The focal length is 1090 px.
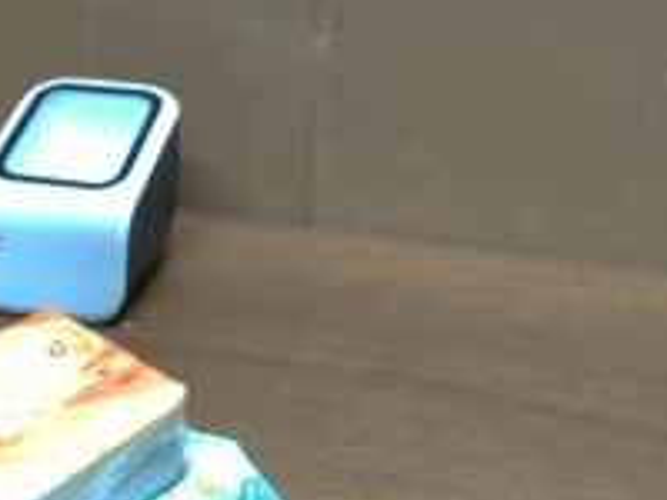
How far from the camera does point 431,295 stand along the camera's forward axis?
576mm

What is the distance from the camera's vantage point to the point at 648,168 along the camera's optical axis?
0.59m

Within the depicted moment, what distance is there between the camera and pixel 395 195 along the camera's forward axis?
634mm

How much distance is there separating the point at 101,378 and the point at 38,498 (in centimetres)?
3.7

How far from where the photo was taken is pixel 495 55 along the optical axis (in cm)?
58.9

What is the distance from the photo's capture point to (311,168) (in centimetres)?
64.0

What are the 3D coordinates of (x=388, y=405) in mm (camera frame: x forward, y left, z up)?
(476, -23, -68)

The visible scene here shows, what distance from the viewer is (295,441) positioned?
0.45 metres

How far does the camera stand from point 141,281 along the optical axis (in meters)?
0.57

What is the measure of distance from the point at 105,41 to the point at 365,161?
0.17m

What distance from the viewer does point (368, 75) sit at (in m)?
0.61

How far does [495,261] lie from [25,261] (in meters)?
0.26

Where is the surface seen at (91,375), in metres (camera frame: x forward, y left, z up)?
(0.233, 0.053, -0.027)

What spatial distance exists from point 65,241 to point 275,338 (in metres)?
0.11

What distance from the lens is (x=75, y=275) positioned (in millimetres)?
515

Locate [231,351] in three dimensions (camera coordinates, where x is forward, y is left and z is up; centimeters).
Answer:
(50.9, 4.9, -4.8)
